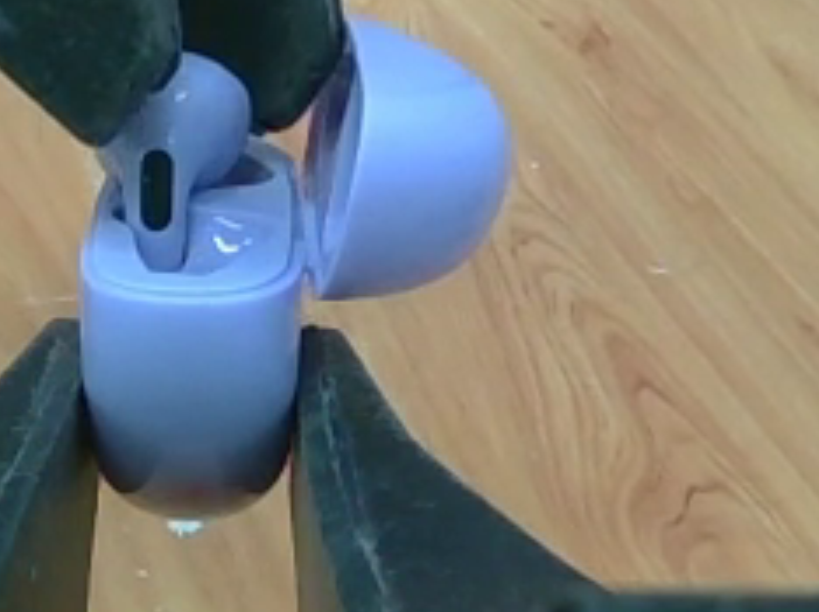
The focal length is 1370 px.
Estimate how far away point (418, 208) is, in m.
0.123
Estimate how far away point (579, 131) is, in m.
0.521
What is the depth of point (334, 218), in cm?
12.3
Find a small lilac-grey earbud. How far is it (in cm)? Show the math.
Location: (201, 257)
Edge pixels: (91, 429), (423, 45)
Size in the image = sqrt((423 - 91)^2 + (429 - 45)^2) = 508 px
Actual size ≈ 4.7 cm
Depth = focal length * actual size / size in the image = 1370 * 4.7 / 508 = 12.7 cm
